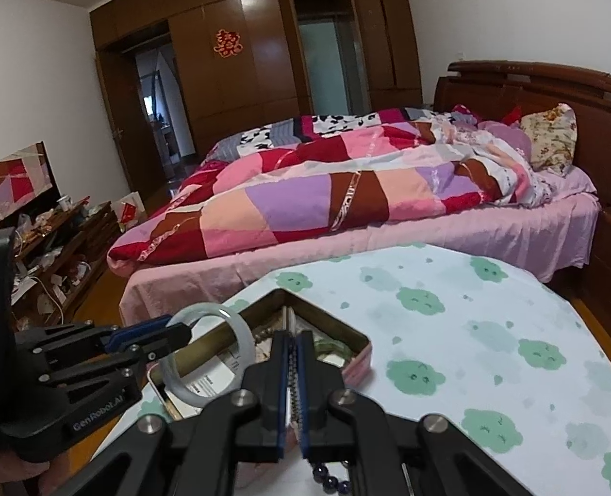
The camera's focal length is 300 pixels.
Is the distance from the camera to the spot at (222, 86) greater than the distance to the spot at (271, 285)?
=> Yes.
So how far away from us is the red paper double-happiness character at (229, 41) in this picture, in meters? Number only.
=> 2.50
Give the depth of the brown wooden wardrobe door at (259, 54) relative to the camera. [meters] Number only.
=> 2.63
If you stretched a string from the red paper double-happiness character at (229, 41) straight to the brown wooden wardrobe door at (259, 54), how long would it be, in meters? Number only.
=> 0.35
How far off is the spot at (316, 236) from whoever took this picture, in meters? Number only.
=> 0.86
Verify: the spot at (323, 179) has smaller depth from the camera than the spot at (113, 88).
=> Yes.
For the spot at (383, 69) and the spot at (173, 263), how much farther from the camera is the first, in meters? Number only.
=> 1.91
